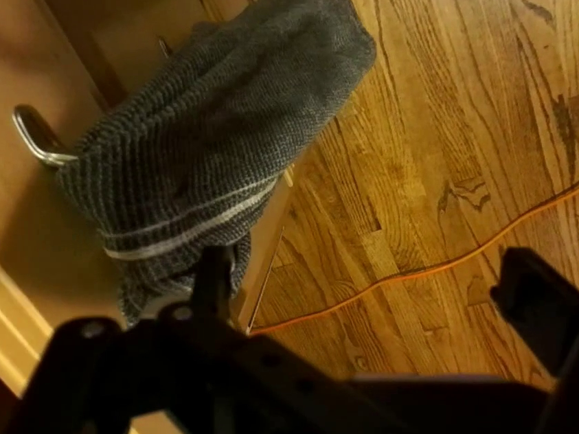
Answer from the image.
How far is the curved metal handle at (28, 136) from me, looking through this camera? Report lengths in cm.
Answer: Looks like 21.3 cm.
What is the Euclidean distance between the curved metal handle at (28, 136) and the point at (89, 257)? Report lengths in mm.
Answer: About 59 mm apart.
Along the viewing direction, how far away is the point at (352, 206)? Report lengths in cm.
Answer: Close to 112.4 cm.
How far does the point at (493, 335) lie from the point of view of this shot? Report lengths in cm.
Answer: Estimated at 122.3 cm.
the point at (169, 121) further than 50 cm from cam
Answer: No
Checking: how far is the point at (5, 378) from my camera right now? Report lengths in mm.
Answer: The camera is 192 mm from the point at (5, 378).
